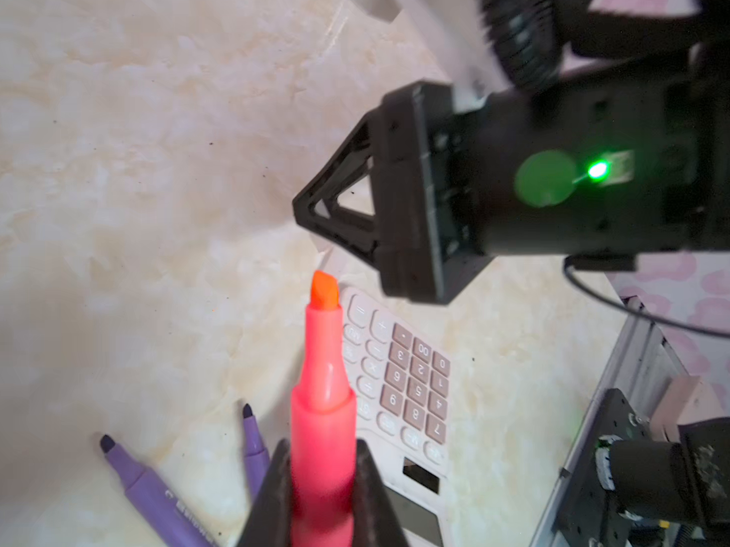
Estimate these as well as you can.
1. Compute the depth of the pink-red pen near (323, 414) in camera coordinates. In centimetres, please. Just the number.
6.7
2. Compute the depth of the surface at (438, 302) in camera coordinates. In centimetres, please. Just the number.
11.4
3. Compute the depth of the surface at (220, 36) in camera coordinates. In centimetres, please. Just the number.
28.7
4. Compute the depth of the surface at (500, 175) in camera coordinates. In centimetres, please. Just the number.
11.4
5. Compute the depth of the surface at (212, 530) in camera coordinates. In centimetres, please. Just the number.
17.6
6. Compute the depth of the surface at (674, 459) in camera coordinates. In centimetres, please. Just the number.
34.1
